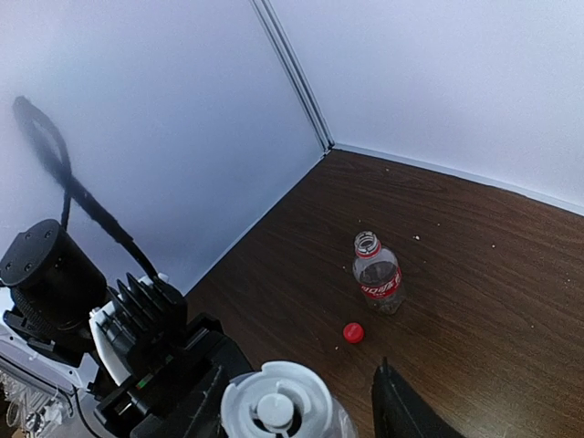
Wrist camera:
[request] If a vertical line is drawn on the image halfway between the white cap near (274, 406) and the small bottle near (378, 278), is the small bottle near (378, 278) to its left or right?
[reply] right
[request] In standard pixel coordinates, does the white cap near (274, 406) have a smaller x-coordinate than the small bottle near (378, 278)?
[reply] yes
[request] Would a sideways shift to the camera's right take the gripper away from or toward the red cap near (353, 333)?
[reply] toward
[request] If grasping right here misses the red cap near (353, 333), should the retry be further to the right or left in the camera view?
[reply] right
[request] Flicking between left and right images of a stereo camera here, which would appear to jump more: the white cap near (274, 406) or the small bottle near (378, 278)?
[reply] the white cap
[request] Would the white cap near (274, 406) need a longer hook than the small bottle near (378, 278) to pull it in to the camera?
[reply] no
